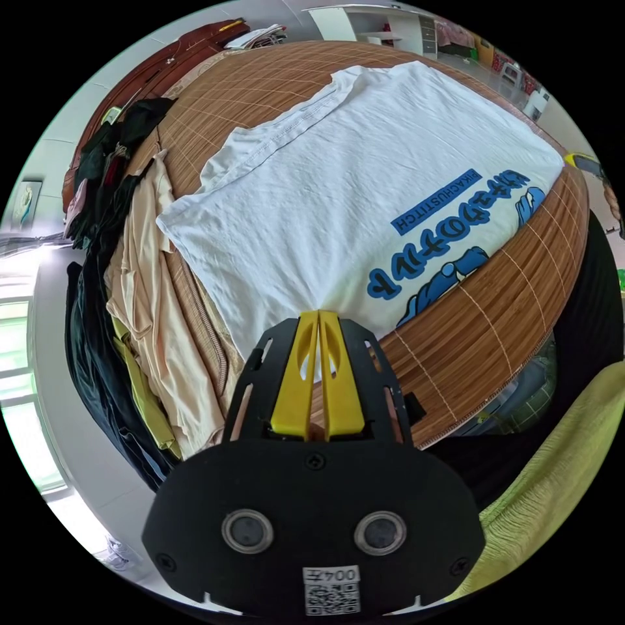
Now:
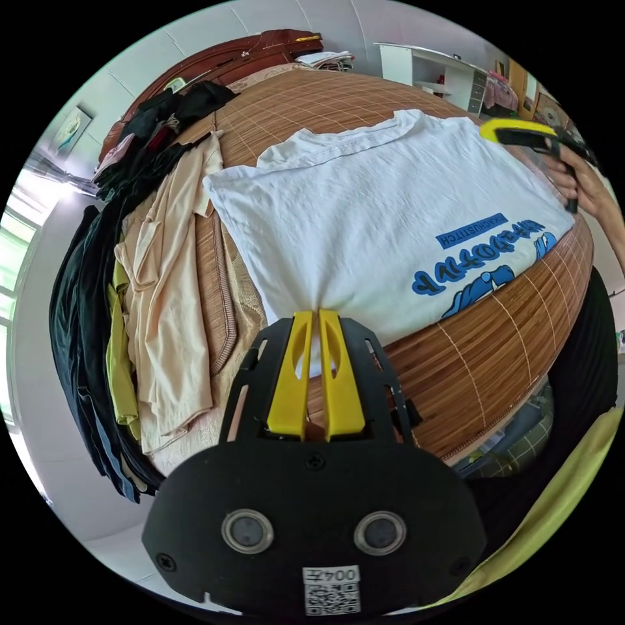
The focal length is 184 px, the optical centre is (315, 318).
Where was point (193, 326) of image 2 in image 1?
[192, 359]
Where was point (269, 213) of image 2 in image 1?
[221, 238]
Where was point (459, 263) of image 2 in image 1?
[419, 250]
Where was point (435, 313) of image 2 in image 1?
[389, 322]
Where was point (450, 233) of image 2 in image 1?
[408, 212]
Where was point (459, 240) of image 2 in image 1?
[420, 219]
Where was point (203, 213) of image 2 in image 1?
[168, 249]
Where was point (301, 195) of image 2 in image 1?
[246, 210]
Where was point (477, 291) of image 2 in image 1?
[436, 290]
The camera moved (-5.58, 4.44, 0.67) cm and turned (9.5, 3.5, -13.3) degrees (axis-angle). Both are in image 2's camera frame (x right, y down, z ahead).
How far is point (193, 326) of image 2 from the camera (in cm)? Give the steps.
Same point in image 1: (192, 359)
Lens distortion: too large to triangulate
Depth ≈ 21.7 cm
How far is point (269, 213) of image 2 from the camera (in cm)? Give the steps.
Same point in image 1: (221, 238)
Lens distortion: too large to triangulate
Depth ≈ 22.1 cm
